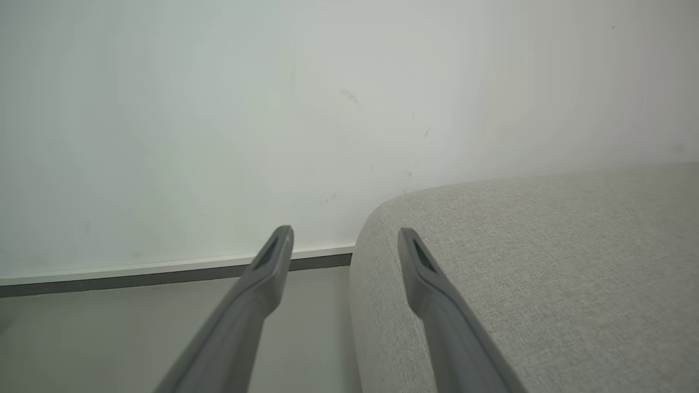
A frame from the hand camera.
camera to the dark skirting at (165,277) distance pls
About 691 millimetres

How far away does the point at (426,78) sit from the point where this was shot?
About 509 millimetres

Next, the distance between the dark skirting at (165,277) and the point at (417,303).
About 794 millimetres

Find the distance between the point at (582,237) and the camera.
About 231 millimetres

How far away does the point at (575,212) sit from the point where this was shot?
About 263 millimetres

